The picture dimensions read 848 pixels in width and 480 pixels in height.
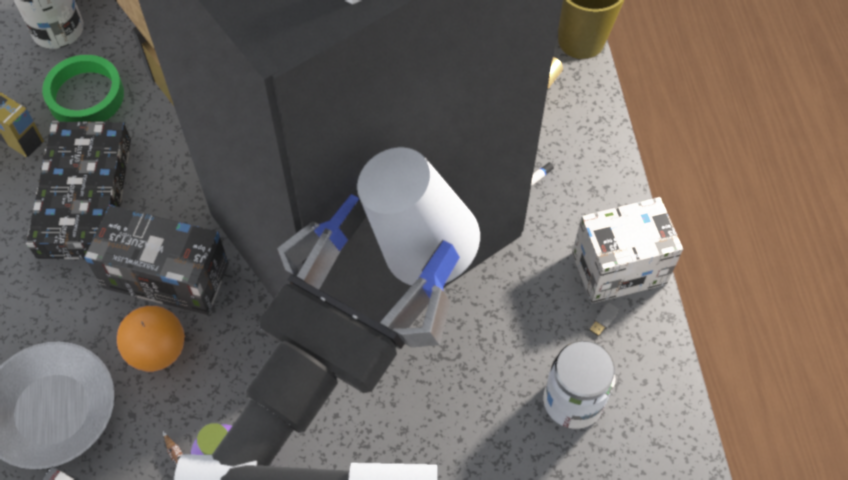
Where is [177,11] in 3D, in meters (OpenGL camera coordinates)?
(-0.194, 0.179, -0.860)

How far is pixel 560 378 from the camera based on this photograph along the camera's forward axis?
3.611ft

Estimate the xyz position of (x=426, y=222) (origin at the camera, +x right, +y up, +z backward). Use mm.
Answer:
(2, 14, -867)

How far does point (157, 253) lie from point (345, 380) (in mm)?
421

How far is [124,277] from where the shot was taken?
1.21 m

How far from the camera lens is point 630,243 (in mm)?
1186

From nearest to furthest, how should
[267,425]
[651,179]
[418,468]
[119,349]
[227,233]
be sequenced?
[418,468] → [267,425] → [119,349] → [227,233] → [651,179]

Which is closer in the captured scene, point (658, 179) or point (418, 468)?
point (418, 468)

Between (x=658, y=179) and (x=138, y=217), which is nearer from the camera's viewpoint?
(x=138, y=217)

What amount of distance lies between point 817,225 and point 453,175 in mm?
1555

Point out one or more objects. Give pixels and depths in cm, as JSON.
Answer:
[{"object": "plate", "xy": [52, 404], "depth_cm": 118.5}, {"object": "jar", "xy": [579, 384], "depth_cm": 109.8}]

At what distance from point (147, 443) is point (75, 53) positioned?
0.54 metres

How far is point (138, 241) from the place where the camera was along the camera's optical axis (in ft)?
3.93

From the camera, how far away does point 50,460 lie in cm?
114.1

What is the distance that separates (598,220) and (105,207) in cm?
56.2

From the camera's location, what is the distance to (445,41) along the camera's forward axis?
85.7 centimetres

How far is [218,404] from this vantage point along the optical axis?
118.9cm

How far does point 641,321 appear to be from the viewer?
4.060 feet
